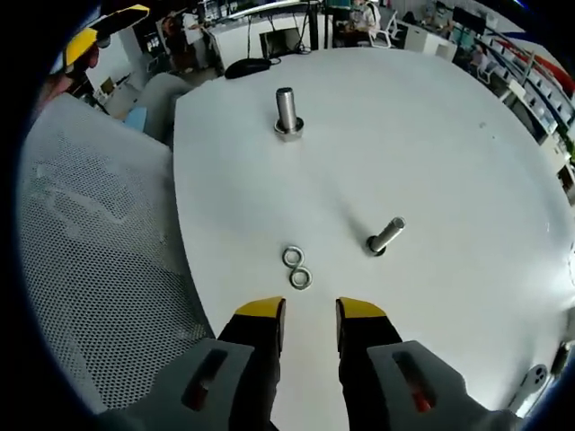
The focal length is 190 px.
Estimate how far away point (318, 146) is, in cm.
21.5
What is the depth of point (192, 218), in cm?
18.7
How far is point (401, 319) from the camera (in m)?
0.132
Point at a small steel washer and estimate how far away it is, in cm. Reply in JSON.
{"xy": [300, 269], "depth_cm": 15.7}
